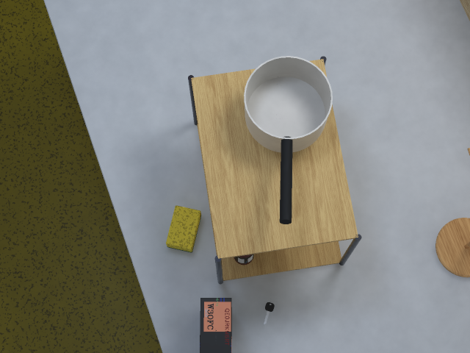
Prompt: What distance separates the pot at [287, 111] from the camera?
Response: Approximately 5.8 ft

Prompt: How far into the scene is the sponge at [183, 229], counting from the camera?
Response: Approximately 6.3 ft

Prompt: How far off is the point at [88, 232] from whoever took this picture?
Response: Approximately 9.0 ft

